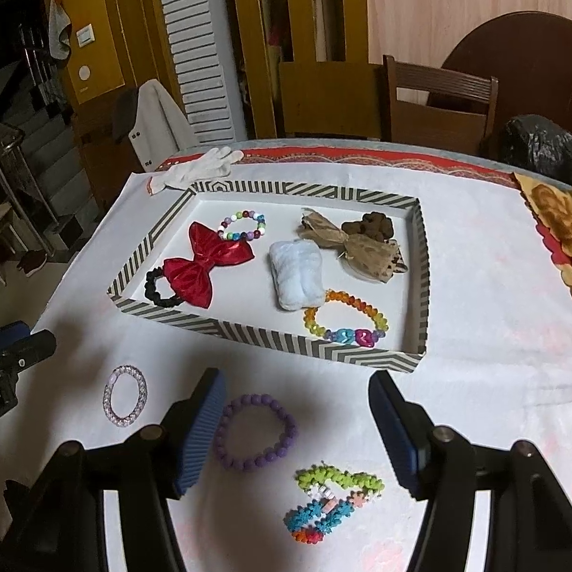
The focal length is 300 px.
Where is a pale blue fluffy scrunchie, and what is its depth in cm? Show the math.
Position in the image: (298, 277)
Edges: (272, 278), (321, 270)
Apparent size = √((321 − 272)² + (278 − 270)²) = 50 px
True size ≈ 4.8 cm
Distance from the camera = focal length × true size / apparent size = 300 × 4.8 / 50 = 28.8 cm
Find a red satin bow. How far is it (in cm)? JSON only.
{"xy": [201, 270], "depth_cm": 31.6}
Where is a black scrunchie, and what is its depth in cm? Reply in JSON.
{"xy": [158, 289], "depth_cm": 32.9}
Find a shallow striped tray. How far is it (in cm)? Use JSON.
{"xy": [269, 338], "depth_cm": 25.1}
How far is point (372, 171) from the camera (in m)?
0.467
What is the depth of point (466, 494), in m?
0.049
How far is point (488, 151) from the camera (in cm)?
75.1
